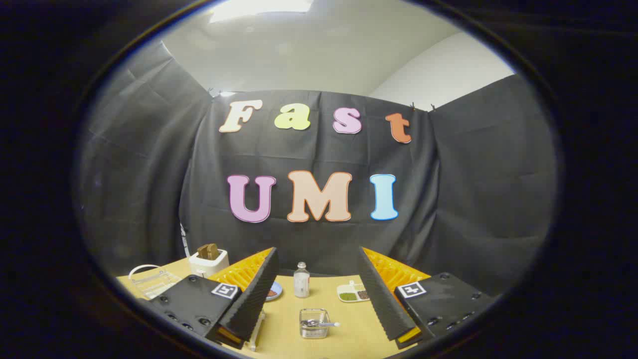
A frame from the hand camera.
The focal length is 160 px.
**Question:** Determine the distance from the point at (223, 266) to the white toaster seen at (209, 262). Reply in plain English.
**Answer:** It comes to 73 millimeters.

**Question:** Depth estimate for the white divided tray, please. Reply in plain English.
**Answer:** 533 millimeters, roughly.

